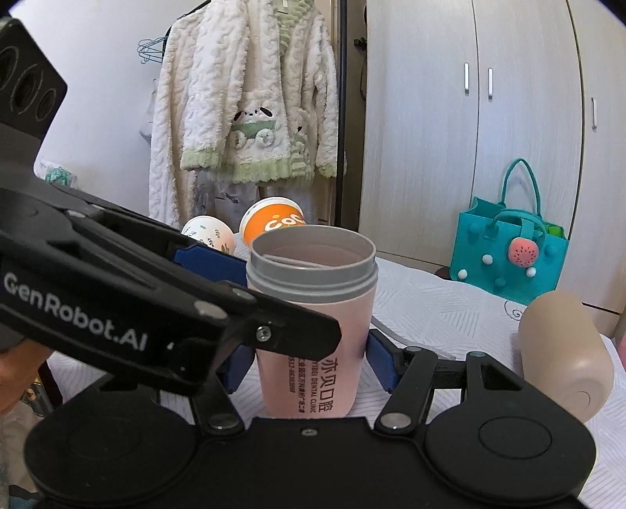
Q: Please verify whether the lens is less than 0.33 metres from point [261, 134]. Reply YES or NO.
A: NO
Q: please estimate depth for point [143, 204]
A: 1280 millimetres
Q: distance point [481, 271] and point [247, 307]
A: 734 millimetres
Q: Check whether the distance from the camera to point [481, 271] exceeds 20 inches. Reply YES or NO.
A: YES
